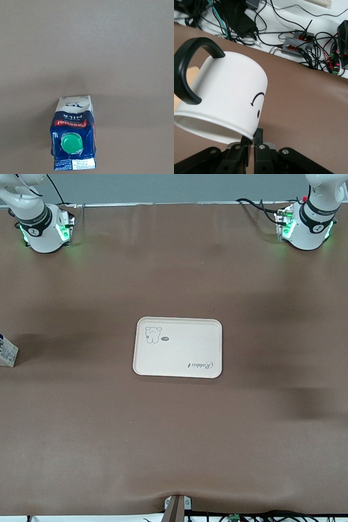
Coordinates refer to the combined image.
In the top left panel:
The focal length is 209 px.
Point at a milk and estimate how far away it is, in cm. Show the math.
Position in the image: (73, 141)
Edge pixels: (50, 134), (94, 131)
Apparent size = sqrt((94 - 50)^2 + (134 - 131)^2) = 44 px
True size: about 7.0 cm
Distance from the camera = focal length * true size / apparent size = 209 * 7.0 / 44 = 33.2 cm
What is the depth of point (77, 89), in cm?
50.0
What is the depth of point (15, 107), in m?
0.513
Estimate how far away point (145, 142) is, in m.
0.543
